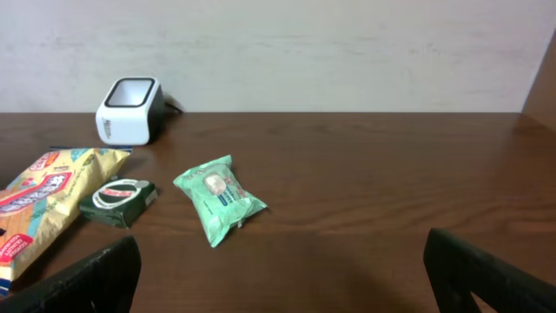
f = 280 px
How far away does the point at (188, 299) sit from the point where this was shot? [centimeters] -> 25.3 centimeters or so.
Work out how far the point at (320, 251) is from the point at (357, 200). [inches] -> Best guess: 4.0 inches.
